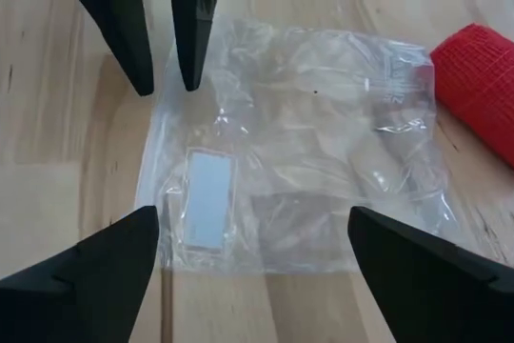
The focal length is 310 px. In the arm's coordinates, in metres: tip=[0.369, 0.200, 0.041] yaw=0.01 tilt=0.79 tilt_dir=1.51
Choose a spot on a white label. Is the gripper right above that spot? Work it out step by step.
White label: pixel (208, 199)
Spot straight below the gripper: (244, 243)
Gap right in the image ~ -0.018 m
Gap up in the image ~ 0.021 m
Image right, in the arm's axes = (cos(yaw), sin(yaw)) = (cos(0.01), sin(0.01)) = (1.000, 0.010)
Image up, in the arm's axes = (-sin(yaw), cos(yaw)) = (-0.010, 1.000)
Move = gap right * image right + gap up * image up = -0.018 * (1.000, 0.010) + 0.021 * (-0.010, 1.000) = (-0.018, 0.021) m
Target = tip + move = (0.369, 0.200) + (-0.018, 0.021) = (0.351, 0.221) m
Length of the move = sqrt((-0.018)**2 + 0.021**2) = 0.028 m
Lined up (within 0.02 m)? 0.028 >= 0.02, so no
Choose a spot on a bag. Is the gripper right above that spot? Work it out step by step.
Bag: pixel (296, 162)
Spot straight below the gripper: (244, 243)
Gap right in the image ~ 0.030 m
Gap up in the image ~ 0.046 m
Image right, in the arm's axes = (cos(yaw), sin(yaw)) = (cos(0.01), sin(0.01)) = (1.000, 0.010)
Image up, in the arm's axes = (-sin(yaw), cos(yaw)) = (-0.010, 1.000)
Move = gap right * image right + gap up * image up = 0.030 * (1.000, 0.010) + 0.046 * (-0.010, 1.000) = (0.030, 0.046) m
Target = tip + move = (0.369, 0.200) + (0.030, 0.046) = (0.399, 0.246) m
Length of the move = sqrt(0.030**2 + 0.046**2) = 0.055 m
Lined up (within 0.02 m)? 0.055 >= 0.02, so no
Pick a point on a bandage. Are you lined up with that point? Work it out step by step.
Bandage: pixel (488, 88)
Spot straight below the gripper: (244, 243)
Gap right in the image ~ 0.146 m
Gap up in the image ~ 0.091 m
Image right, in the arm's axes = (cos(yaw), sin(yaw)) = (cos(0.01), sin(0.01)) = (1.000, 0.010)
Image up, in the arm's axes = (-sin(yaw), cos(yaw)) = (-0.010, 1.000)
Move = gap right * image right + gap up * image up = 0.146 * (1.000, 0.010) + 0.091 * (-0.010, 1.000) = (0.145, 0.092) m
Target = tip + move = (0.369, 0.200) + (0.145, 0.092) = (0.514, 0.292) m
Length of the move = sqrt(0.145**2 + 0.092**2) = 0.172 m
Lined up (within 0.02 m)? 0.172 >= 0.02, so no
